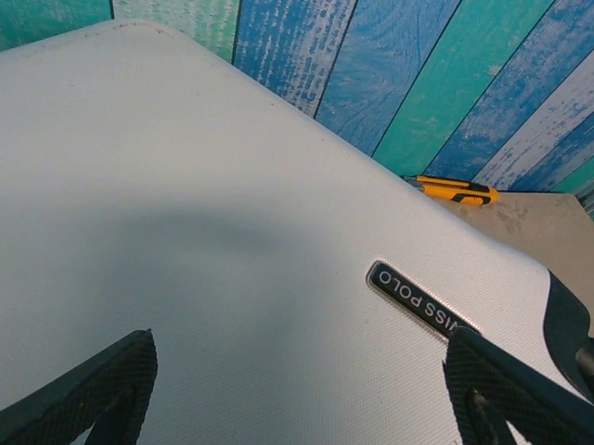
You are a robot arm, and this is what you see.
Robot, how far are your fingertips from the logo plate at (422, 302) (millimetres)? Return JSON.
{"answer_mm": 79}
